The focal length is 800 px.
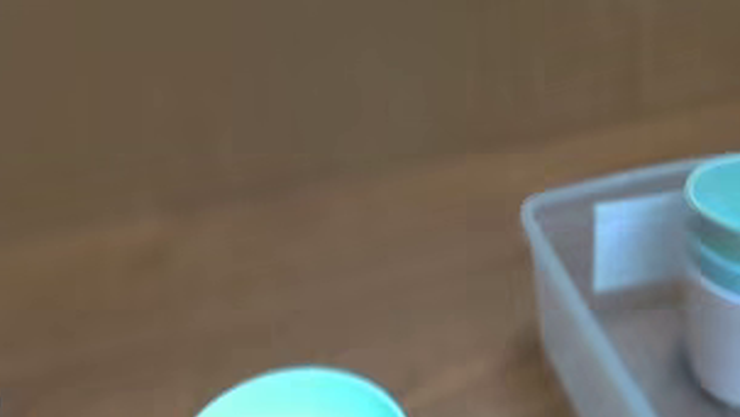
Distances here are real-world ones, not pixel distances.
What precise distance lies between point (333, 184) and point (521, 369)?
264 millimetres

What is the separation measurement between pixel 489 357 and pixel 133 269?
28.3cm

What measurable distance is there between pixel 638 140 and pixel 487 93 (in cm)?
14.4

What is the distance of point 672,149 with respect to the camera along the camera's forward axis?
0.676m

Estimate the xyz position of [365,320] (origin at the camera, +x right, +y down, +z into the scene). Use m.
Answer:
(-0.003, 0.073, 0.537)

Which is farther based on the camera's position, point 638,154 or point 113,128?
point 638,154

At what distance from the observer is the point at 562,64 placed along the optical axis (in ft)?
2.214

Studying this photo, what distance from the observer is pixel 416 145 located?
688 mm

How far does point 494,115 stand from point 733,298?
1.087ft

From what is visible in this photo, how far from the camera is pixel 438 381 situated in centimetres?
48.6

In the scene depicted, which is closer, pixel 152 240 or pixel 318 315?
pixel 318 315

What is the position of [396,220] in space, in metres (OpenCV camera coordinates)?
(0.022, 0.008, 0.632)

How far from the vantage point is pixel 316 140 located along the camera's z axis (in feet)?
2.181

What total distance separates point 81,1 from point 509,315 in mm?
374

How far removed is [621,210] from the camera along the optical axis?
18.29 inches

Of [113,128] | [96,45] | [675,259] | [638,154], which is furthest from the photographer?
[638,154]

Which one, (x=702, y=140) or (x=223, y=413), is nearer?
(x=223, y=413)

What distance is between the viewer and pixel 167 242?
641 mm

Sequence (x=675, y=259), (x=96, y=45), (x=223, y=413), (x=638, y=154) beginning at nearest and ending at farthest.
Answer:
(x=223, y=413), (x=675, y=259), (x=96, y=45), (x=638, y=154)

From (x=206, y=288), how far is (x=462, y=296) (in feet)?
0.606

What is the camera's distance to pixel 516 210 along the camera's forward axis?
24.56 inches

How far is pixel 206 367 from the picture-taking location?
51.9 cm

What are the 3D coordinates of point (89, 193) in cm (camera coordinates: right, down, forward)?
(-22.7, -1.3, 64.9)
